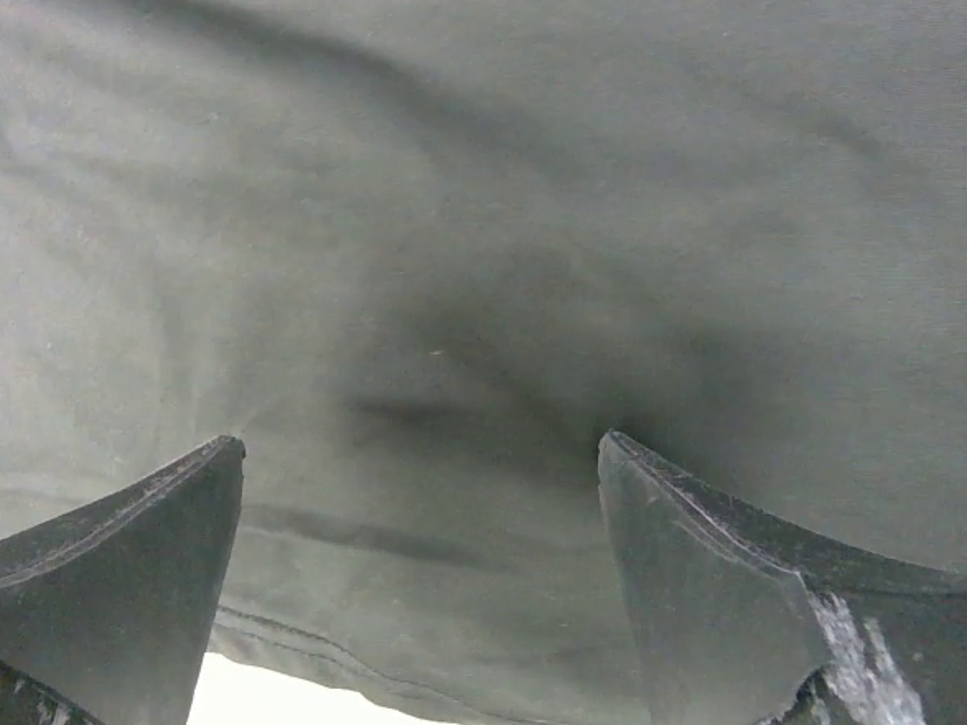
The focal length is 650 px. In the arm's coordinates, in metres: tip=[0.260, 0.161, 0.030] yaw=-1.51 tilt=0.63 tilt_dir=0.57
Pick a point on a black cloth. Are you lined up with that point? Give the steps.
Black cloth: at (412, 229)
Going straight down, the gripper lands at: (443, 421)
Gap right in the picture ≈ -0.006 m
Gap up in the picture ≈ 0.048 m
Picture right, in the arm's axes = (cos(yaw), sin(yaw)) = (cos(-1.51), sin(-1.51)) = (0.061, -0.998)
Picture up, in the arm's axes = (-sin(yaw), cos(yaw)) = (0.998, 0.061)
Move = gap right × picture right + gap up × picture up = -0.006 × (0.061, -0.998) + 0.048 × (0.998, 0.061) = (0.048, 0.009) m
Goal = tip + move = (0.260, 0.161) + (0.048, 0.009) = (0.308, 0.170) m
Distance to move = √(0.048² + 0.009²) = 0.049 m
Lined up (within 0.02 m)? 0.049 ≥ 0.02, so no
